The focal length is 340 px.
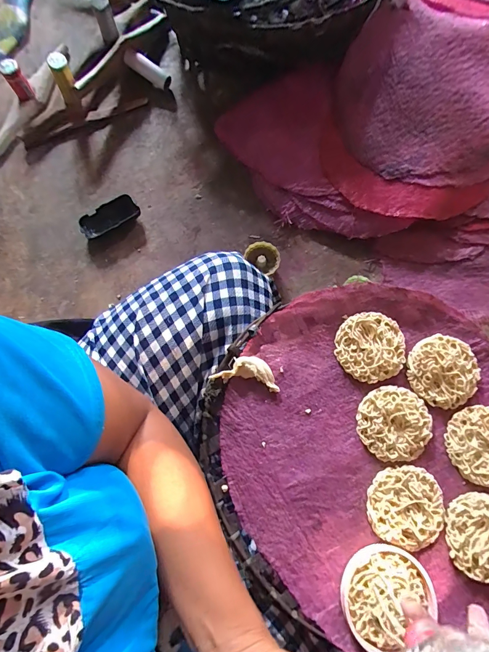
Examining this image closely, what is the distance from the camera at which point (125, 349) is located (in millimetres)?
412

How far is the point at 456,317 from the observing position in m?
0.393

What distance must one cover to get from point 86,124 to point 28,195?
7.21 inches

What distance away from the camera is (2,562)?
167 millimetres

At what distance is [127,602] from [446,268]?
67.7cm

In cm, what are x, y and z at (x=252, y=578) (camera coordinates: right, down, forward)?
(0.8, 24.6, 33.4)

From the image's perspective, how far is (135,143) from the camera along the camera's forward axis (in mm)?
692

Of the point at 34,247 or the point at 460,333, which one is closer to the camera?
the point at 460,333

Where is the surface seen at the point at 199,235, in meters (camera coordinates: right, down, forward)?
(-0.086, -0.172, 0.652)

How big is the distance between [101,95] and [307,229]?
19.06 inches

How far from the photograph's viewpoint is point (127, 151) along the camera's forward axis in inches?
27.19

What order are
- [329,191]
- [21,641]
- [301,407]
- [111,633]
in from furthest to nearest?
[329,191] → [301,407] → [111,633] → [21,641]

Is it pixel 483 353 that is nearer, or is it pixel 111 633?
pixel 111 633

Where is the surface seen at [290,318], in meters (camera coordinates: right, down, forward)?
(0.054, -0.009, 0.397)

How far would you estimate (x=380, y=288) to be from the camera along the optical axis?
0.390m

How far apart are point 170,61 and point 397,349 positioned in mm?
765

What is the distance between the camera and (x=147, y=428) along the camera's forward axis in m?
0.318

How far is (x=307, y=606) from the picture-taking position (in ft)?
1.075

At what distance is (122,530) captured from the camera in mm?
230

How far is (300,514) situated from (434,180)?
603 mm

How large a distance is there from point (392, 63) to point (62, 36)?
674 millimetres

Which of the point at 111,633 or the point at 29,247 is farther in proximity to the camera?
the point at 29,247

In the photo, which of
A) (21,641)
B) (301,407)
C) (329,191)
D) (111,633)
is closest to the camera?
(21,641)
